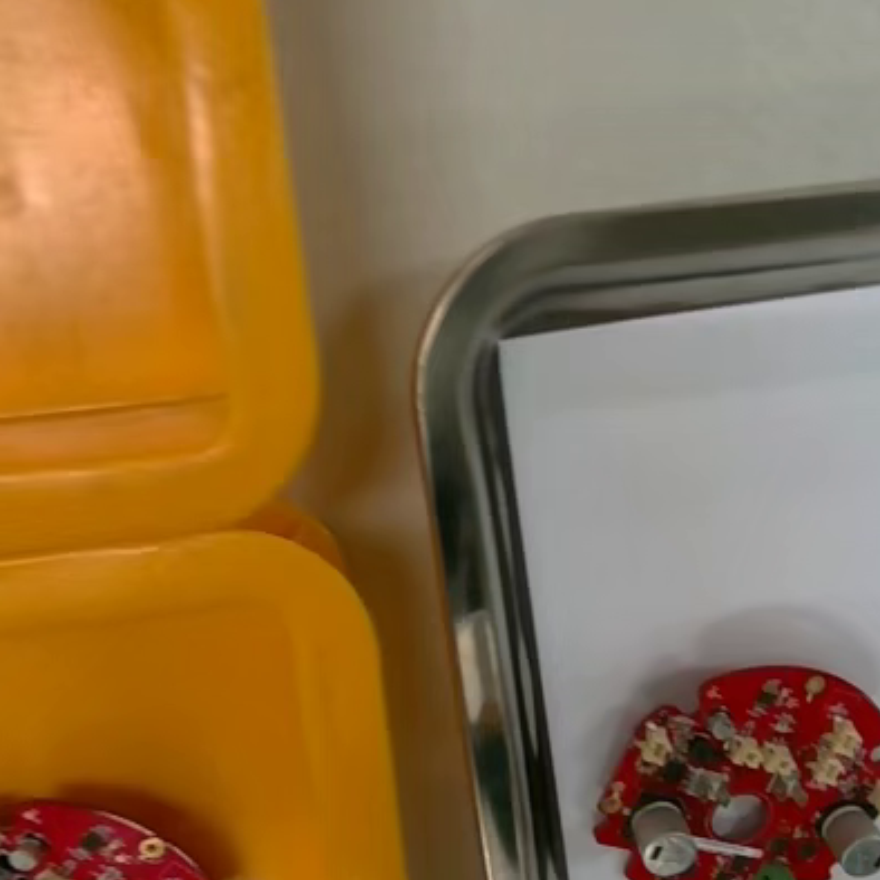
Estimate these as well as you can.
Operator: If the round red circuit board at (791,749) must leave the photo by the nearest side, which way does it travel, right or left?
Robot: right
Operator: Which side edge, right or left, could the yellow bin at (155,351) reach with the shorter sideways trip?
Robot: left
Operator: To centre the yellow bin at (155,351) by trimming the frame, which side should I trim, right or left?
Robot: right
